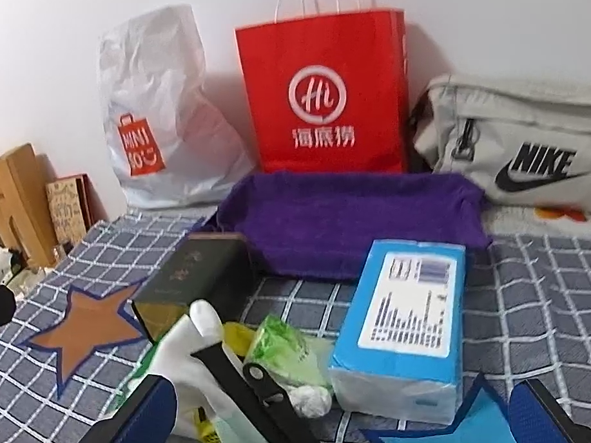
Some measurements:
The blue tissue pack is roughly 9 centimetres across.
